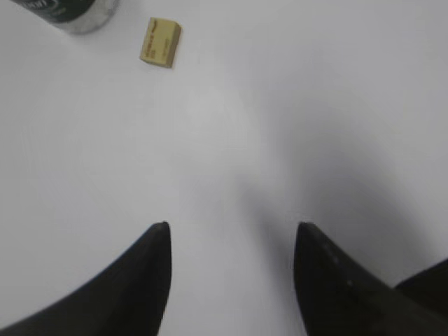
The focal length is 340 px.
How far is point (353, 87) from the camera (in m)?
0.223
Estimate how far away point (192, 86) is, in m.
0.241
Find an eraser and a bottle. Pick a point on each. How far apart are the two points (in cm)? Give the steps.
Eraser: pixel (162, 36), depth ≈ 23.4 cm
Bottle: pixel (78, 17), depth ≈ 23.4 cm
Gap in the image plane ≈ 5.8 cm
Depth gap = 23.4 - 23.4 = 0.0 cm
Distance = sqrt(gap in the image plane^2 + depth gap^2) = sqrt(5.8^2 + 0.0^2) = 5.8 cm
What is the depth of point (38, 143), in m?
0.258
